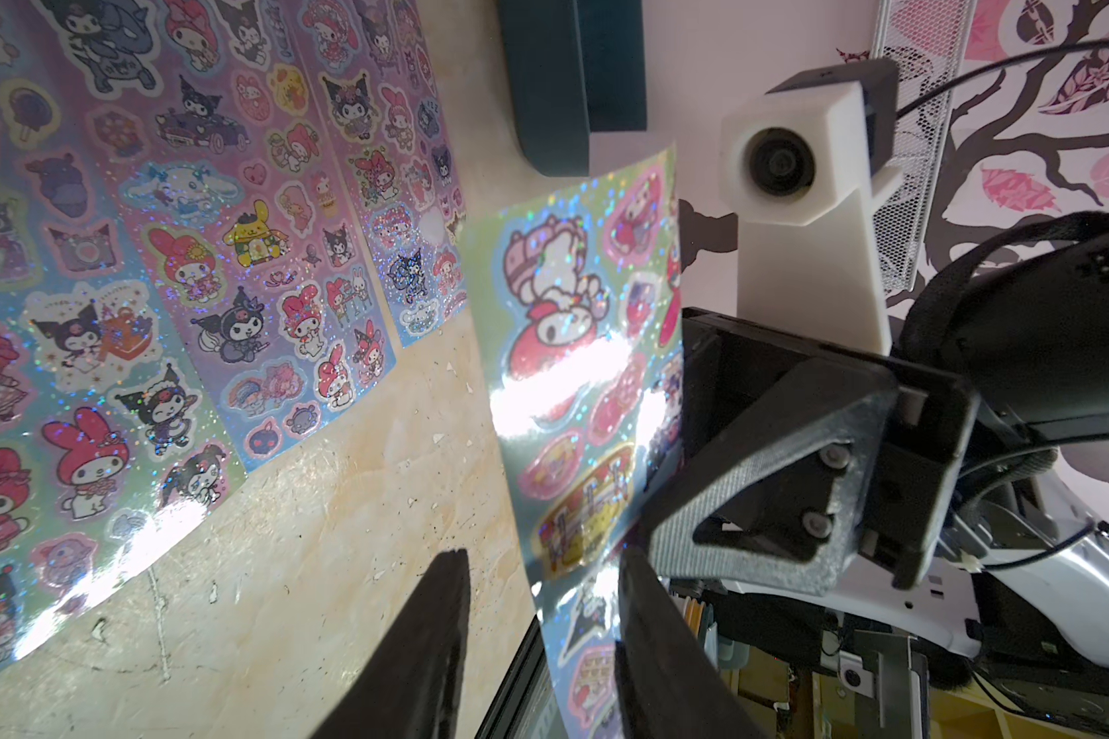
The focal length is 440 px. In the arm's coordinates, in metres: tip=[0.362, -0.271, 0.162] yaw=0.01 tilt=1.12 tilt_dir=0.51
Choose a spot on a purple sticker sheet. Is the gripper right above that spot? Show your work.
Purple sticker sheet: pixel (355, 20)
Where the gripper would land: (534, 576)
Gap right in the picture ~ 0.065 m, ignoring height (the point only appears left of the landing spot because of the viewpoint)
Gap up in the picture ~ 0.183 m
Picture right, in the arm's axes = (cos(yaw), sin(yaw)) = (cos(0.01), sin(0.01)) = (1.000, 0.010)
Picture up, in the arm's axes = (-sin(yaw), cos(yaw)) = (-0.010, 1.000)
Move = gap right * picture right + gap up * picture up = 0.065 * (1.000, 0.010) + 0.183 * (-0.010, 1.000) = (0.063, 0.184) m
Goal = tip + move = (0.362, -0.271) + (0.063, 0.184) = (0.425, -0.087) m
Length of the move = sqrt(0.063**2 + 0.184**2) = 0.194 m
Lined up (within 0.02 m)? 0.194 >= 0.02, so no
